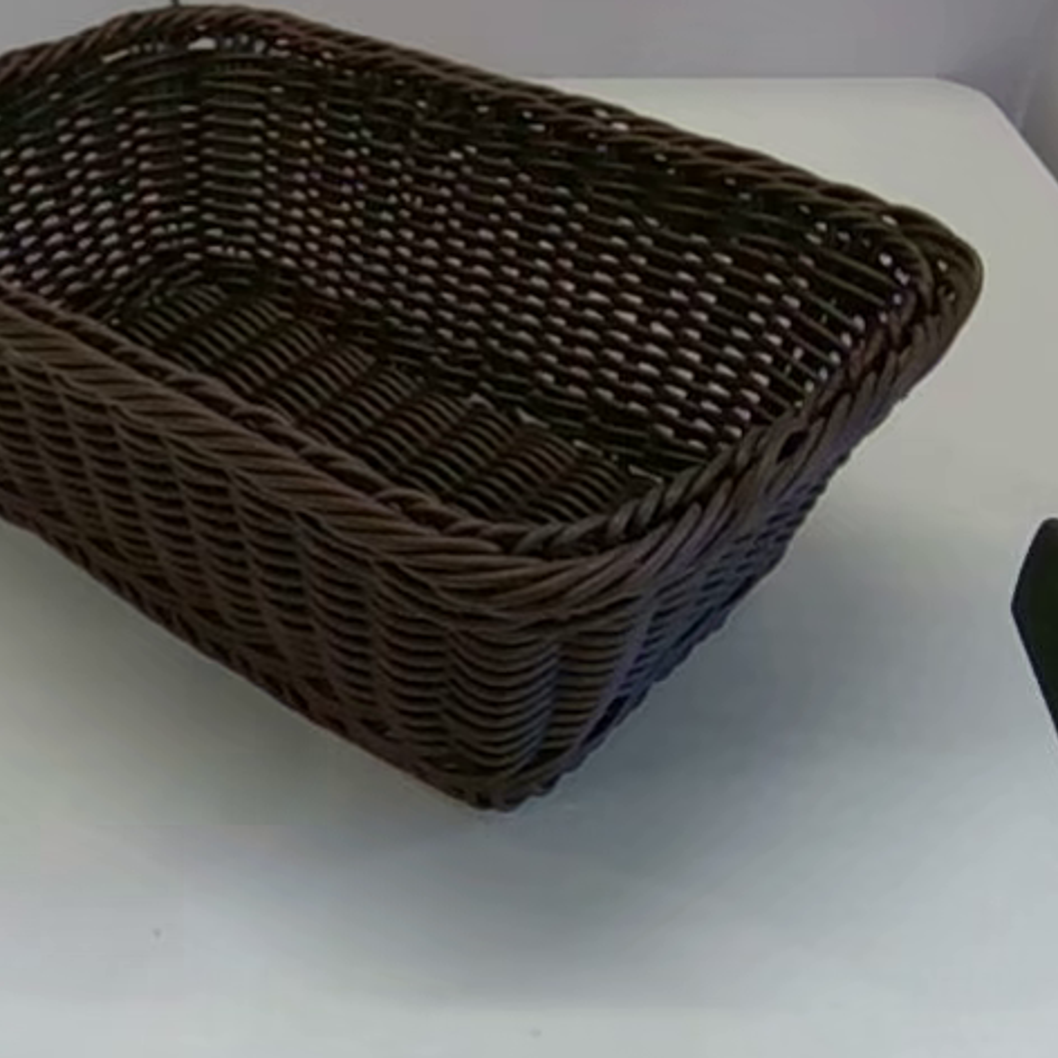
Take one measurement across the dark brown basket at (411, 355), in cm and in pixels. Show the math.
Real span ≈ 21.1 cm
Opposite edges: (134, 602), (468, 70)
Apparent span = √((468 − 134)² + (602 − 70)²) = 628 px
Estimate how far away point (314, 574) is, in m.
0.366
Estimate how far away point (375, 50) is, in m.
0.503
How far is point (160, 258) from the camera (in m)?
0.574
